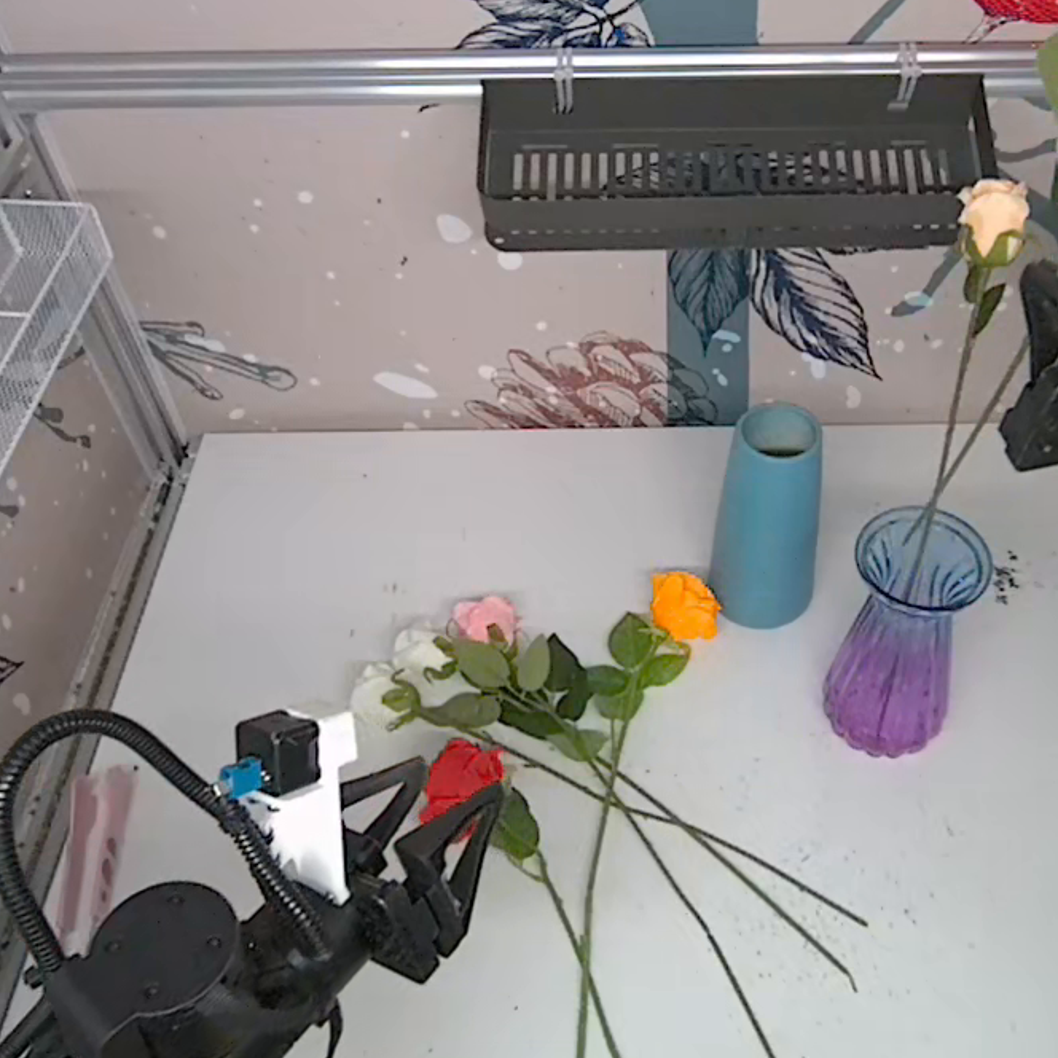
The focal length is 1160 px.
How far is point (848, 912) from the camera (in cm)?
90.5
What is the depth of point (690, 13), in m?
0.967
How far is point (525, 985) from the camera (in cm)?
88.0
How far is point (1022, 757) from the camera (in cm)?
100.0
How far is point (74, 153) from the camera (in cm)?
104.0
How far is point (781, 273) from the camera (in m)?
1.165
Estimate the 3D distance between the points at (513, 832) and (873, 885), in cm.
29.1
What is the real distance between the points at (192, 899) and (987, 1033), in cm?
61.0
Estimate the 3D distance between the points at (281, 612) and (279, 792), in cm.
59.8
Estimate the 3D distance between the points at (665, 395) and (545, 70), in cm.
40.4
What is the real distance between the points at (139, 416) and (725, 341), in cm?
62.7
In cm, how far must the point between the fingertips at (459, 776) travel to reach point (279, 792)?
13.3
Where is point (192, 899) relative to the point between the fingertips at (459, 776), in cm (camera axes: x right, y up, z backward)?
-8.1, -1.6, 16.9
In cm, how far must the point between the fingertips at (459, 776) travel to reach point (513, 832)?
31.1
